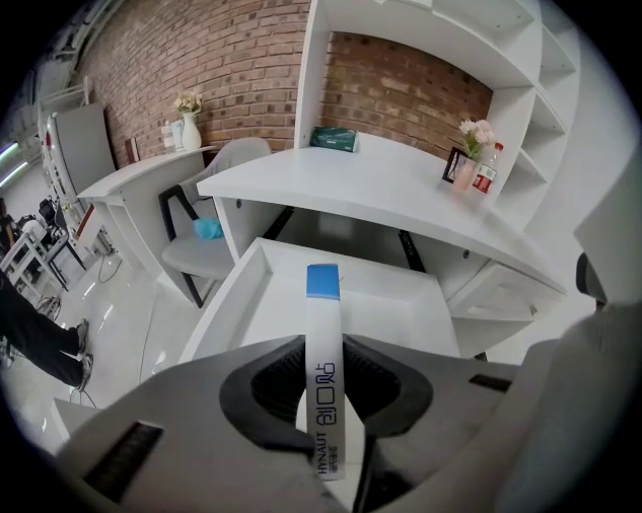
Query: What's the range from the camera to the point located at <382, 190>? Answer in cm.
Result: About 17.4 cm.
Query: What's the as-the-crow-flies distance from the slim white box located at <324, 302> to the open drawer located at <397, 302>? Answer in cm.
Result: About 25.2 cm.
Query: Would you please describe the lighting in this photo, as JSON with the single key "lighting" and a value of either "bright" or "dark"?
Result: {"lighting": "bright"}
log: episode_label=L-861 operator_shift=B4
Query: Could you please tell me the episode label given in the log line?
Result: The episode label is L-861.
Query: the slim white box located at <324, 302> further than 21 cm from cam
True or false?
Result: False.
Query: Distance to the open drawer located at <397, 302> exceeds distance to the spot at pixel <417, 222> by how much? Answer in cm.
Result: About 15.7 cm.
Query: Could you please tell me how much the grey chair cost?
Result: Sorry, I can't tell its price.
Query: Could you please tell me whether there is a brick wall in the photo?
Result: Yes, there is a brick wall in the background.
